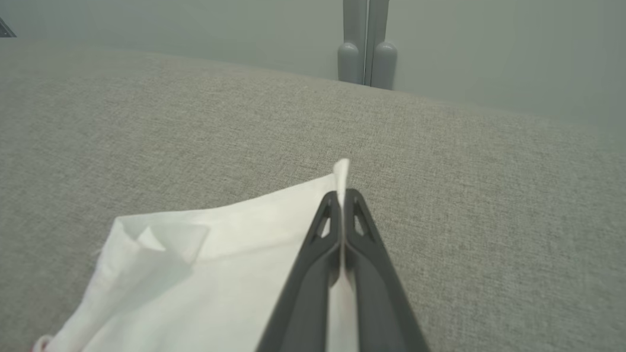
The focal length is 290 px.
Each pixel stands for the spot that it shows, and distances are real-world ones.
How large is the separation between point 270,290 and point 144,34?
734mm

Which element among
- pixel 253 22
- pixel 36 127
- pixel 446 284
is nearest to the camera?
pixel 446 284

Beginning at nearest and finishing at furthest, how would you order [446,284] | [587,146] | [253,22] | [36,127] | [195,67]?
[446,284], [587,146], [36,127], [195,67], [253,22]

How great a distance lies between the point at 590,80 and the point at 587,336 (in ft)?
1.631

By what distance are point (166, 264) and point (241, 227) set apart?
33 mm

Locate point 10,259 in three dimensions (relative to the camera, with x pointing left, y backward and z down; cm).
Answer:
(15.3, -15.0, 4.2)

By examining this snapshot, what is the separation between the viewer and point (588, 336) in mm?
108

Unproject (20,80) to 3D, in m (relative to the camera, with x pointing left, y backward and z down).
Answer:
(0.263, -0.267, -0.086)

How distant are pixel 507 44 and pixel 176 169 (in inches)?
19.62

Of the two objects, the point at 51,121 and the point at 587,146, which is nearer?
the point at 587,146

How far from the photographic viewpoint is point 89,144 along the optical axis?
7.89 inches

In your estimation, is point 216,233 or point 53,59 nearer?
point 216,233

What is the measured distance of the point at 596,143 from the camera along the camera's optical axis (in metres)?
0.181

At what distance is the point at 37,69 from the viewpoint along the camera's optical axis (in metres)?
0.281

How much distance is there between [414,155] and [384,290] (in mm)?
130

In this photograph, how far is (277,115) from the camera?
212mm

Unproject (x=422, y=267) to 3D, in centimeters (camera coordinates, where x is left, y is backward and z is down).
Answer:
(-5.1, -13.2, 4.2)

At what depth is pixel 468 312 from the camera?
11.8 centimetres

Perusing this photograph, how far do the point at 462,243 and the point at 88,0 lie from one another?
85.1cm

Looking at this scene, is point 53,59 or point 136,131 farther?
point 53,59

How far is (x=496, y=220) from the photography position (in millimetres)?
145

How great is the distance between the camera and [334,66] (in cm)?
55.8

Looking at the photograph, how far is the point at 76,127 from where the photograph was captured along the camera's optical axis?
21.4 cm
